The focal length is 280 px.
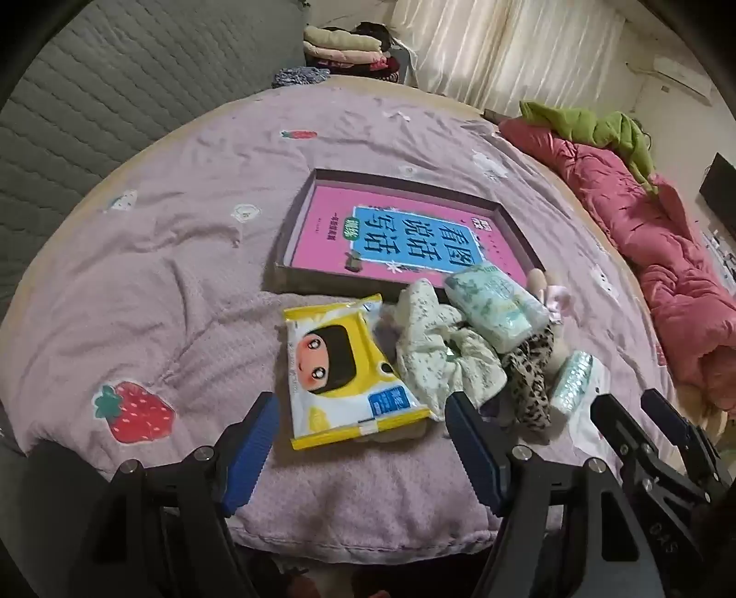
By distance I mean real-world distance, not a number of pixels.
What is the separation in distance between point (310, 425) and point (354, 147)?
1.646 ft

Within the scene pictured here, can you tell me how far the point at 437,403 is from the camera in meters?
0.159

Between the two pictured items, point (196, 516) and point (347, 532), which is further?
point (347, 532)

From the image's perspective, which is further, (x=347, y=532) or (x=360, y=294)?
(x=360, y=294)

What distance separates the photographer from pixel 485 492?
6.8 cm

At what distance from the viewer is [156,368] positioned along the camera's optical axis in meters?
0.182

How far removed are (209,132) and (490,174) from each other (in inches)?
24.43

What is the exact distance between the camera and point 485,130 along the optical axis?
708mm

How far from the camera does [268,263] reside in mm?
271

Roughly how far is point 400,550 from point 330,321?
183 millimetres

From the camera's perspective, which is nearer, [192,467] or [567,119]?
[192,467]

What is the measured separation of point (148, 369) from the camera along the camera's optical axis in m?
0.178

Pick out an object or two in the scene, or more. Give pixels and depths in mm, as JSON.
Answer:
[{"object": "yellow wet-wipe pack", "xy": [341, 373], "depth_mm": 166}]

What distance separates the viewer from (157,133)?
1.368 ft

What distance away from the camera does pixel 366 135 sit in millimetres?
508

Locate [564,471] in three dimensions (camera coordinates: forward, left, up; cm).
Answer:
(6.3, -6.2, -4.7)

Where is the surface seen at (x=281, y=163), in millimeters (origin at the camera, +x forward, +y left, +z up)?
(394, 136, 258)

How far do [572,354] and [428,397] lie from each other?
6.75 inches
